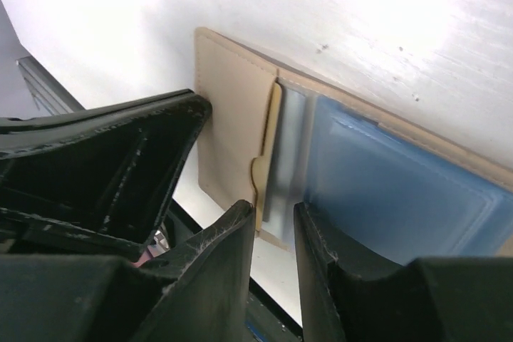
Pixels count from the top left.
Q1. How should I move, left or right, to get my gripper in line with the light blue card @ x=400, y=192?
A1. right

